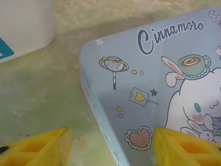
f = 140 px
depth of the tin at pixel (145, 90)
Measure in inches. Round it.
4 in or so.
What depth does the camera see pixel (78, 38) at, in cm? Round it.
Estimated at 18 cm.
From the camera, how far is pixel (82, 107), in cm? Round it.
16 cm from the camera.
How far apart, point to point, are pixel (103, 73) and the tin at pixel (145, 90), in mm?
They're about 35 mm apart.
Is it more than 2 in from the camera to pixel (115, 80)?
yes
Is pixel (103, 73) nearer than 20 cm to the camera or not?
yes
